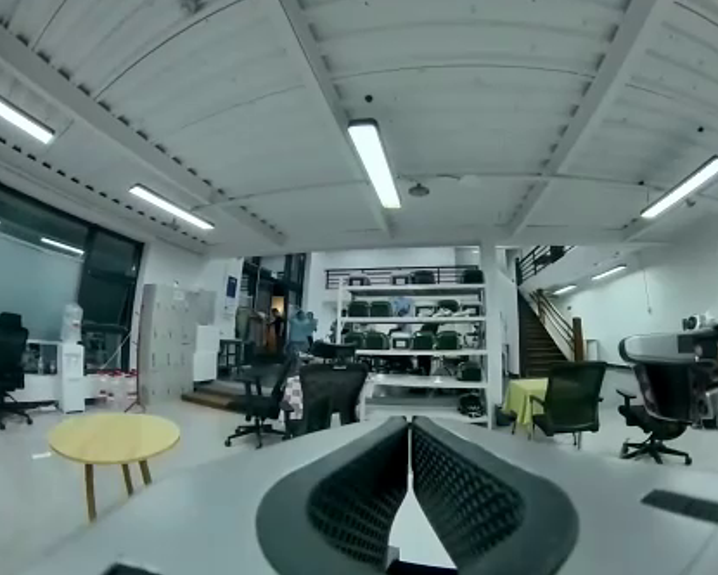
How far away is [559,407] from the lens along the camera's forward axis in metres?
1.587

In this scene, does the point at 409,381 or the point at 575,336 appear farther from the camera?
the point at 575,336

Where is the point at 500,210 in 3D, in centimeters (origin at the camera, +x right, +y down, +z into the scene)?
(194.3, -109.1, 319.2)

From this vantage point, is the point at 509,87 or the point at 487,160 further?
the point at 487,160

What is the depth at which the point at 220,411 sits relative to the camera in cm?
360.6

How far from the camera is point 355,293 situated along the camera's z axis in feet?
12.542

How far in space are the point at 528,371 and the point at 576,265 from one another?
257.7 centimetres

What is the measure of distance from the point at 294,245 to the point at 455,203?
2790 millimetres

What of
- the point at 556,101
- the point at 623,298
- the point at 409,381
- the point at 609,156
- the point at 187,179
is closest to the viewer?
the point at 556,101

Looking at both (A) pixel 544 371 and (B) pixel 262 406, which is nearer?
(B) pixel 262 406

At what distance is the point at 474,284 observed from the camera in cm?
312.3

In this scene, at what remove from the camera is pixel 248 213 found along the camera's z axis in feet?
12.509

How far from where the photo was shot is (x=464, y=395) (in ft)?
10.540

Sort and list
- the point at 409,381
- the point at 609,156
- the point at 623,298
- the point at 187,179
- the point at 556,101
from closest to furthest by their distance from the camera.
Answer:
1. the point at 556,101
2. the point at 609,156
3. the point at 187,179
4. the point at 409,381
5. the point at 623,298

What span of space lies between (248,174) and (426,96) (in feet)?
6.962

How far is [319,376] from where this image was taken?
73.77 inches

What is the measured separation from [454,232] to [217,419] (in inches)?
171.86

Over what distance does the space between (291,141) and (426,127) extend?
1.246 m

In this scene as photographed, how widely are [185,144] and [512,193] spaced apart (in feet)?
12.113

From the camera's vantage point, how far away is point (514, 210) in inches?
123.17

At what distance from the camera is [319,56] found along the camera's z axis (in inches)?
54.55

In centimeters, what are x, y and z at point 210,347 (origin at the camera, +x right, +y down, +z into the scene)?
(-288.2, 112.9, 477.8)

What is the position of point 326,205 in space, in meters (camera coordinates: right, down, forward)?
(-0.462, -1.110, 3.483)
